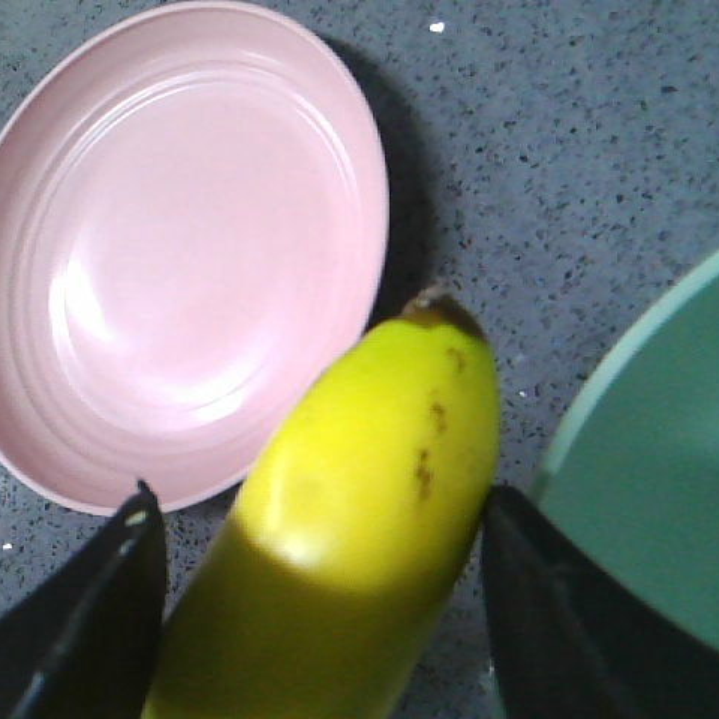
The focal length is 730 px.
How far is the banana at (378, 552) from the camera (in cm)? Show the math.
Actual size ≈ 3.3 cm
Edges: (245, 481), (451, 591)
Apparent size = √((451 − 245)² + (591 − 481)²) = 234 px
Depth = focal length × actual size / apparent size = 730 × 3.3 / 234 = 10.3 cm
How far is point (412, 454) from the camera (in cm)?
10.1
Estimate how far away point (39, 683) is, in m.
0.07
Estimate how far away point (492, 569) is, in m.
0.10
